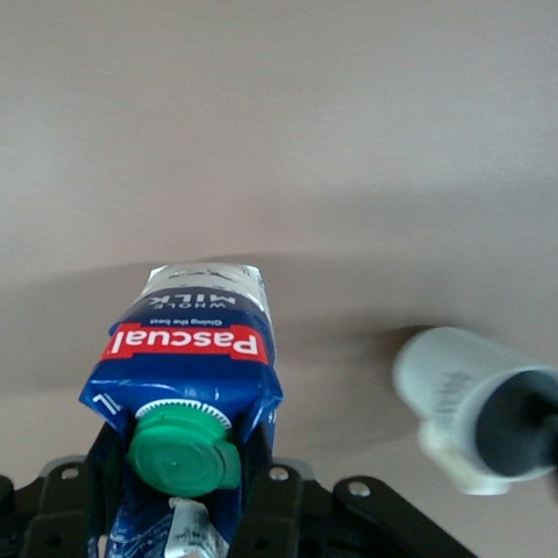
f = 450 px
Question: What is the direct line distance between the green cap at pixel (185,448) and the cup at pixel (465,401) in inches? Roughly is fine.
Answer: Going straight from the green cap to the cup covers 9 in.

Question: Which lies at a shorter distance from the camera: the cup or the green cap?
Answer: Of the two, the cup and the green cap, the one nearest the camera is the green cap.

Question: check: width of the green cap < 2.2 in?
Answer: Yes

